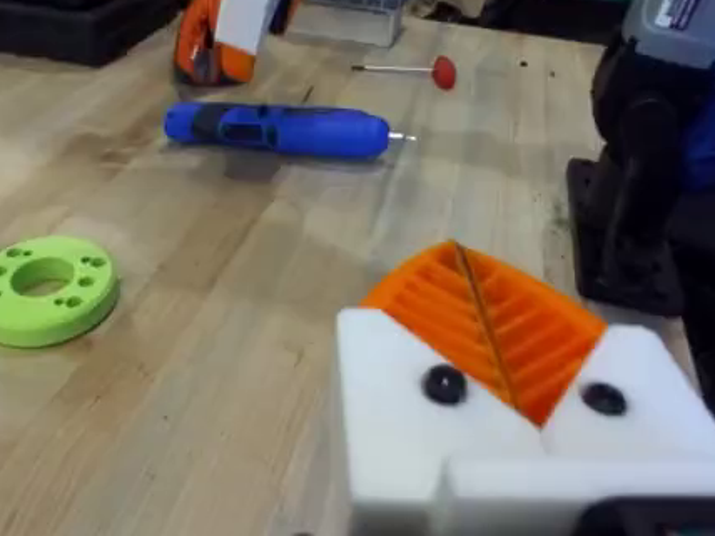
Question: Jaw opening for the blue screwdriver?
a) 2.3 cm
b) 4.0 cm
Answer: b

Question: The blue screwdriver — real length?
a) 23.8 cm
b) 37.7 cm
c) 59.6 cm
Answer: a

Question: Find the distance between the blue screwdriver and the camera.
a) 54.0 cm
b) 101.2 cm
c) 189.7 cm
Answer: a

